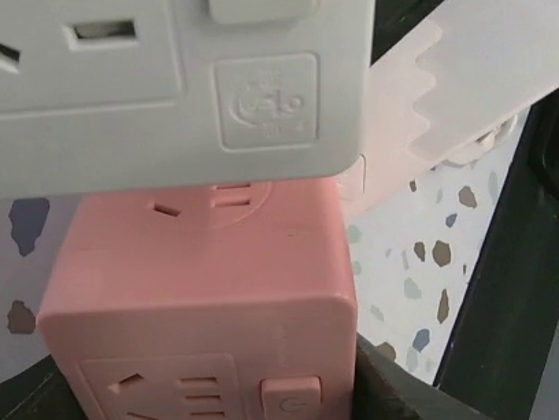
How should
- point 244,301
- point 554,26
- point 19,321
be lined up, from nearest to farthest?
point 244,301 < point 554,26 < point 19,321

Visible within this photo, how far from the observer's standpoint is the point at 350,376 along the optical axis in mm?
103

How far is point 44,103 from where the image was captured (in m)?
0.068

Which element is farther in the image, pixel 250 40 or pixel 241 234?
pixel 241 234

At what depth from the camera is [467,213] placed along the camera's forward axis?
1.056 feet

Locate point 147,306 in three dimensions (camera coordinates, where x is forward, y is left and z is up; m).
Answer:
(0.090, 0.023, -0.017)

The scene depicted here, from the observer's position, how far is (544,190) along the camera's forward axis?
0.378 m

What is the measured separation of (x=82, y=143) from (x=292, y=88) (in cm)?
2.9

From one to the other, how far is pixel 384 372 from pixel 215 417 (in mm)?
36

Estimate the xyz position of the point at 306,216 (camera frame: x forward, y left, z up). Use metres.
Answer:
(0.104, -0.005, -0.001)

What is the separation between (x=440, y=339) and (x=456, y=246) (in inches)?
2.15

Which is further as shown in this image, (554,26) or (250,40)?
(554,26)

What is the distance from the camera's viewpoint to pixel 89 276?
9.4cm

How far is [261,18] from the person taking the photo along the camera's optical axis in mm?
63

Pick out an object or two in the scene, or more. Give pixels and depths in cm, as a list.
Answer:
- white socket block (107, 43): 6.5 cm
- pink socket cube (203, 330): 9.3 cm

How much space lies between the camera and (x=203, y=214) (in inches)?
4.14

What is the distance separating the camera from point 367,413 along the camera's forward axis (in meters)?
0.106

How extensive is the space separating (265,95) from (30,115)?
0.100 ft
